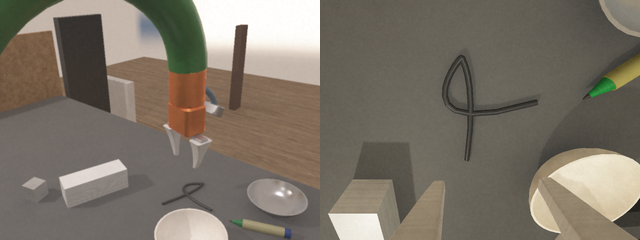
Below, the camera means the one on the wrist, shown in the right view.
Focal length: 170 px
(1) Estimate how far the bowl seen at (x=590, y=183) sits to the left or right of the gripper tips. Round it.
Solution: Right by 17 centimetres
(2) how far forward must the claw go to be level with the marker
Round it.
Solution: About 9 centimetres
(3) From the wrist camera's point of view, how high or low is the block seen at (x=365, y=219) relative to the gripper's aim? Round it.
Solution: Down by 10 centimetres
